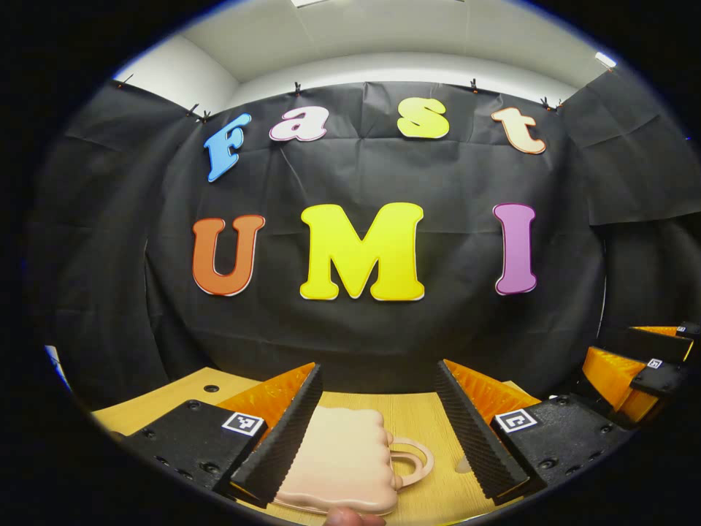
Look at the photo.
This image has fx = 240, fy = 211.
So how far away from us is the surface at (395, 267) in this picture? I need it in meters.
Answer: 0.583 m or so.
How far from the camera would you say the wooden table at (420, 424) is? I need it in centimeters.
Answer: It's about 40.6 cm away.
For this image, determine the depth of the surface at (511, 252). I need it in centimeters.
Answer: 53.4 cm, roughly.
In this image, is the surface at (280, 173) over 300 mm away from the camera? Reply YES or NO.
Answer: YES
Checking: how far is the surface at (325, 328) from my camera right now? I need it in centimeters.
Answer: The surface at (325, 328) sits about 59.2 cm away.
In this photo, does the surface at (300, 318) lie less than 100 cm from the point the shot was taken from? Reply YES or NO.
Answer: YES
